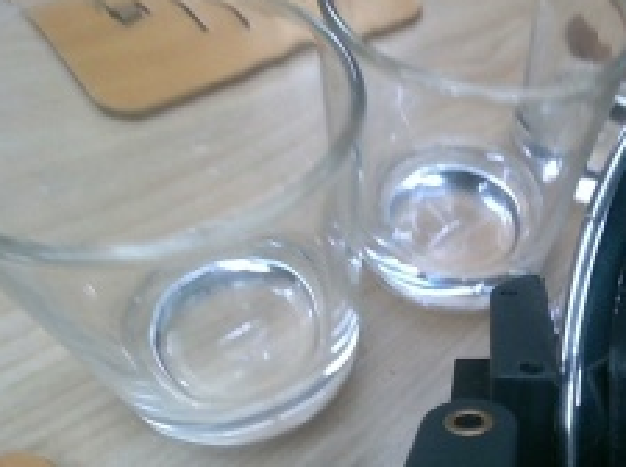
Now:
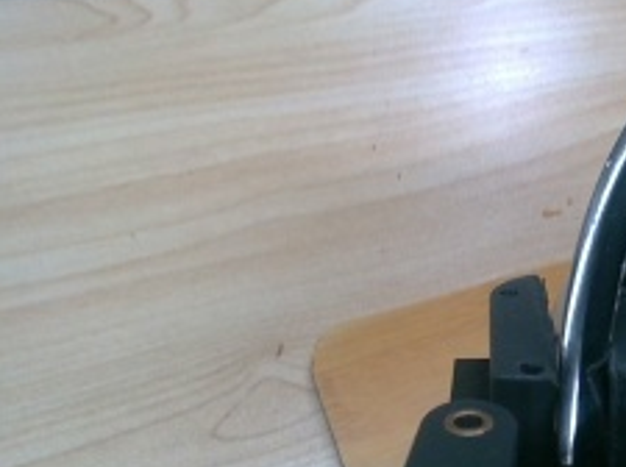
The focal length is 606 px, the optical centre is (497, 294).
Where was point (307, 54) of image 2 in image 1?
out of view
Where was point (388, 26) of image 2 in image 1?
out of view
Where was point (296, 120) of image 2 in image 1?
out of view
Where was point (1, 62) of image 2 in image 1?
out of view
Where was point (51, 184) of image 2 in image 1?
out of view
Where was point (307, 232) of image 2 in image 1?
out of view
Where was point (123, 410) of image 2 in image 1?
out of view
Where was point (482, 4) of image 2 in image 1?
out of view
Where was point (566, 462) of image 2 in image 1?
moved
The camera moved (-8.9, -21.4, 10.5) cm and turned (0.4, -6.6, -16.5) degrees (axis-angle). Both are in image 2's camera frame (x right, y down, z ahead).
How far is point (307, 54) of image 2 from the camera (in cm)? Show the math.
In image 1: out of view, so can't triangulate
Depth ≈ 23.5 cm
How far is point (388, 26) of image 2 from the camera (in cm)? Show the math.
In image 1: out of view, so can't triangulate
Depth ≈ 25.4 cm
